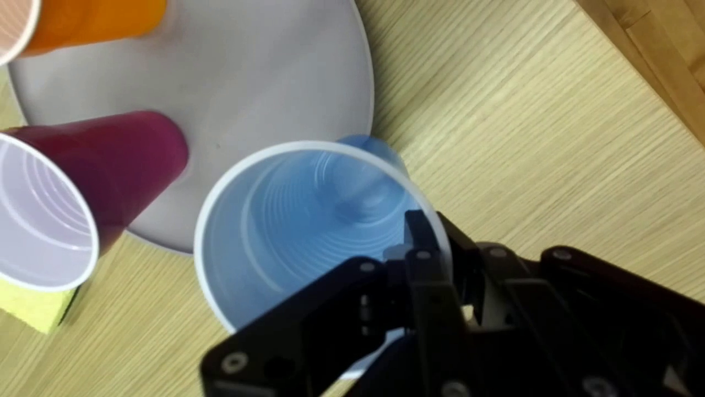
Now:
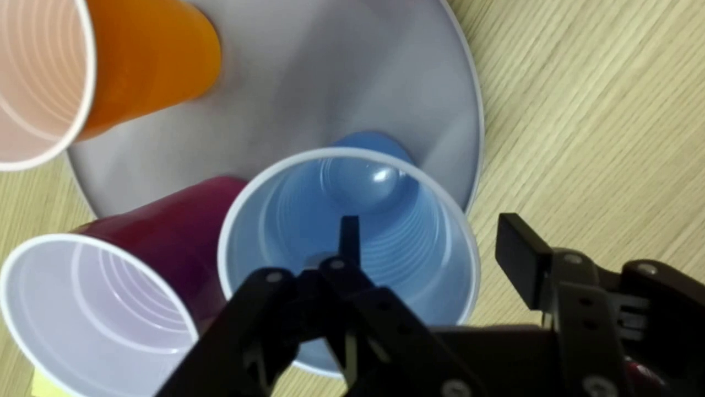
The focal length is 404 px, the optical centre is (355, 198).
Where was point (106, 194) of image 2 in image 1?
[39, 107]
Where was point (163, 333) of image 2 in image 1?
[70, 232]
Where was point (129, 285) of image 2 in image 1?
[47, 188]
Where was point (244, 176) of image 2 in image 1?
[171, 117]
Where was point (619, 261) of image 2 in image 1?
hidden
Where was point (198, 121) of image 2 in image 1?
[136, 59]
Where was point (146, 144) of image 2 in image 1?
[84, 69]
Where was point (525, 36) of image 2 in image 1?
[418, 53]
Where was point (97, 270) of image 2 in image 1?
[20, 169]
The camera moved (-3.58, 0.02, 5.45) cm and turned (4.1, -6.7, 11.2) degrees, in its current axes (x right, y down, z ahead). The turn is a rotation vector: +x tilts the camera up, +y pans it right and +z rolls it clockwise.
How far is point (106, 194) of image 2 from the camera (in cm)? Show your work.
Match in image 1: (39, 107)
Lens distortion: small
With the camera's turn undone = (39, 107) rotated by (-4.1, 6.7, -11.2) degrees = (103, 196)
Shift in x = 103 - 106 = -3 px, too small to triangulate
Depth by eye: about 28.0 cm
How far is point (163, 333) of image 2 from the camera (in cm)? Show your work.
Match in image 1: (70, 232)
Lens distortion: small
With the camera's turn undone = (70, 232) rotated by (-4.1, 6.7, -11.2) degrees = (146, 305)
Shift in y = 305 - 333 = -28 px
Pixels from centre = 305 - 198 = 107 px
Depth = (focal length * move down - pixels from centre * move ahead) / shift = (404 * 0.02 - 107 * 5.45) / (-28) = (8.08 - 583.15) / (-28) = -575.07 / (-28) = 20.5 cm
